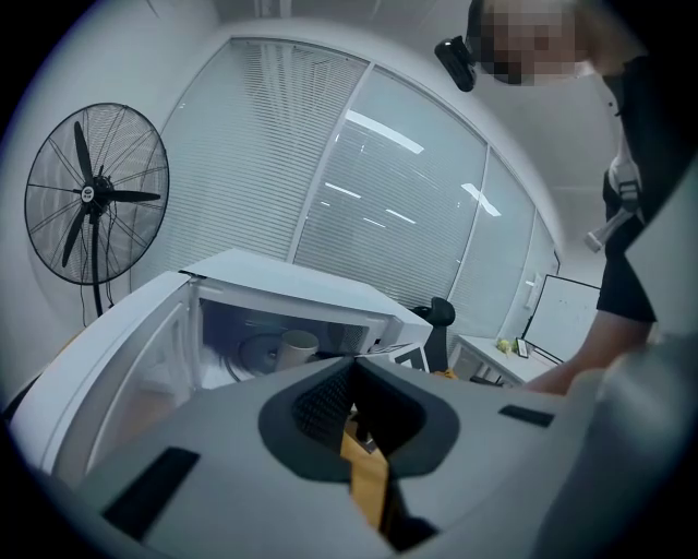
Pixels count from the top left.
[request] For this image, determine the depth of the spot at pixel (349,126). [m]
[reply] That's 0.709 m.
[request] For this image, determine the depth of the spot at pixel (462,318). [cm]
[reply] Roughly 118.0 cm from the viewpoint.
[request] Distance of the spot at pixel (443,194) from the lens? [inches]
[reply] I'd estimate 36.1 in.
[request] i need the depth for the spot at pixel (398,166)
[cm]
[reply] The camera is 81.9 cm from the spot at pixel (398,166).
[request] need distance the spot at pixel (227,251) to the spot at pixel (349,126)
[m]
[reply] About 0.904 m.
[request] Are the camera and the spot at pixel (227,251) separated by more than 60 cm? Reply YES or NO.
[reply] NO.
